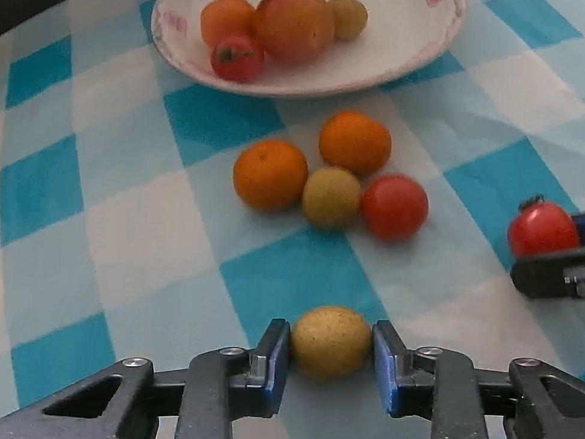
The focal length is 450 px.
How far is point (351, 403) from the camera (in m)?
0.162
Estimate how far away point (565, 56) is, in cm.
25.2
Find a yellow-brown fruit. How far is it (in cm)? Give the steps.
Position in the image: (331, 342)
Edge pixels: (331, 306), (331, 379)
Size in pixels = 379 - 306 = 73 px
Real size ≈ 2.5 cm
Distance from the camera = focal length * real size / size in pixels = 450 * 2.5 / 73 = 15.4 cm
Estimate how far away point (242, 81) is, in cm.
21.1
